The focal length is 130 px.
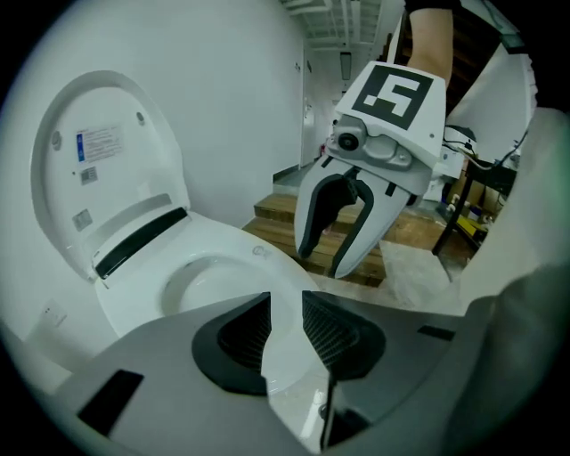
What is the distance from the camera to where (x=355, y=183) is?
11.3cm

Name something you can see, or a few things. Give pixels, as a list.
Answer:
- raised lid (133, 116)
- label (101, 142)

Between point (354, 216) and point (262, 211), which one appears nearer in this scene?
point (354, 216)

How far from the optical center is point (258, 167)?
3.474ft

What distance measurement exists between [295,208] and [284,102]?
117.2 cm

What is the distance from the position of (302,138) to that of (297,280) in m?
2.129

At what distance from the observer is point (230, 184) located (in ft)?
2.701

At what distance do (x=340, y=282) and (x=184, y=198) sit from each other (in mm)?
860

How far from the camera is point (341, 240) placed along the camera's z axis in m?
0.897

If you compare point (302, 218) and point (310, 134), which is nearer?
point (302, 218)

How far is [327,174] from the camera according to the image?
12.9 centimetres

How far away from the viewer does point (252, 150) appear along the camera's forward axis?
0.924 meters

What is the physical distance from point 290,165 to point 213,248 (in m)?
1.607

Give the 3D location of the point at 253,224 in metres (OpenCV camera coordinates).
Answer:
(-0.270, -0.023, 1.084)

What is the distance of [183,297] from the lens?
0.340 meters

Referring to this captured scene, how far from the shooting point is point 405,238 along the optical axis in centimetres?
94.2

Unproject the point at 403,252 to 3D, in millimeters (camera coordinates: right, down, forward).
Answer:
(987, 209, 911)

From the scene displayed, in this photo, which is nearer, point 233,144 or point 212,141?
point 212,141
